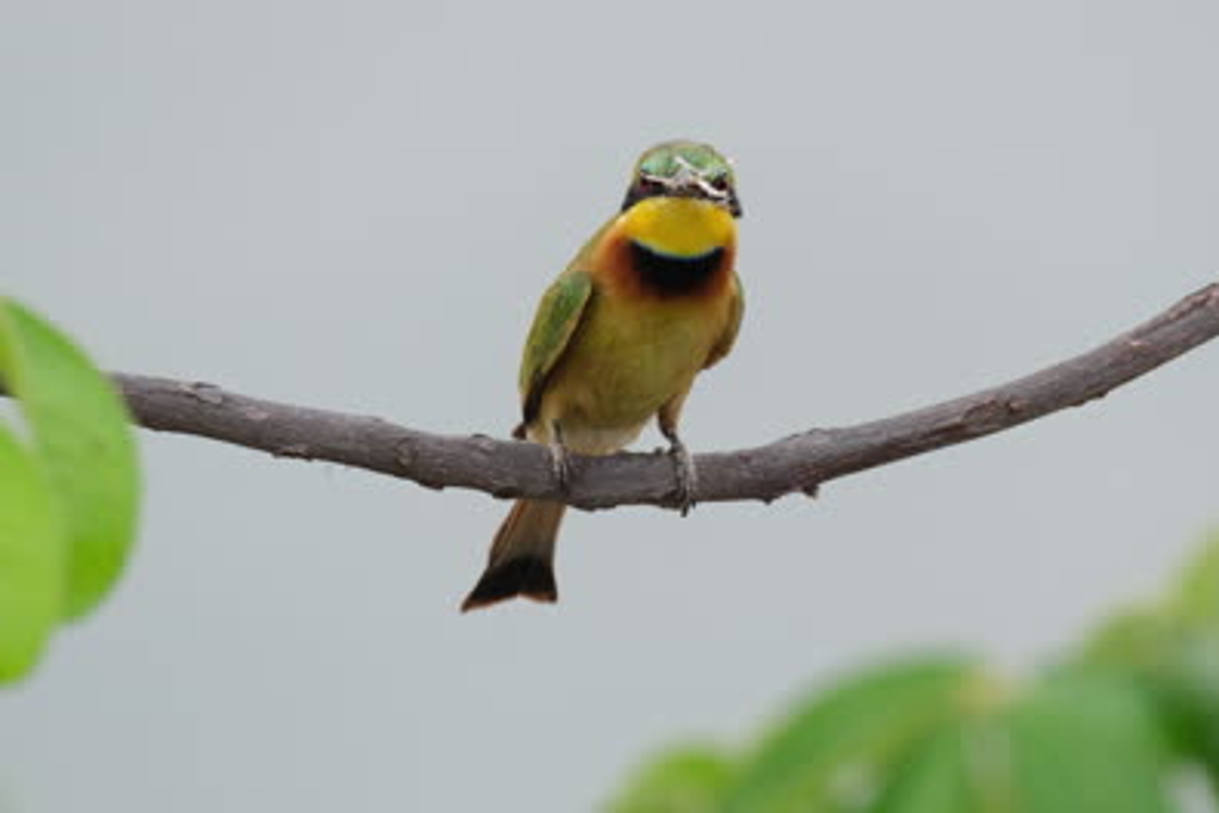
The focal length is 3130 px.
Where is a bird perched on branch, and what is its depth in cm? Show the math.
Location: (623, 340)
Edge pixels: (487, 605), (715, 155)
Span in the image = sqrt((715 - 487)^2 + (605 - 155)^2) = 504 px
Physical span: about 15.0 cm
Distance = focal length * physical span / span in the image = 3130 * 15.0 / 504 = 93.2 cm
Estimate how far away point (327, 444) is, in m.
0.761
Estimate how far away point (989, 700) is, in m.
0.424
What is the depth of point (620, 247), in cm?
92.7
